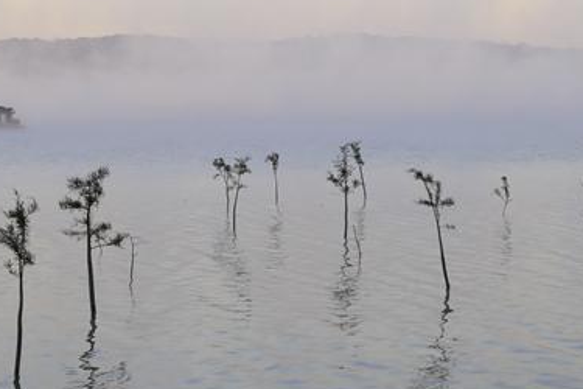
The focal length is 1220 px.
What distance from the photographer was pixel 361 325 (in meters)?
75.6

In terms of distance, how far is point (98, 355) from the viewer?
69.9 m

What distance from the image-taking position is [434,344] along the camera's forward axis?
6866 cm

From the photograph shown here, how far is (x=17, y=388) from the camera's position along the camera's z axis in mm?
62084
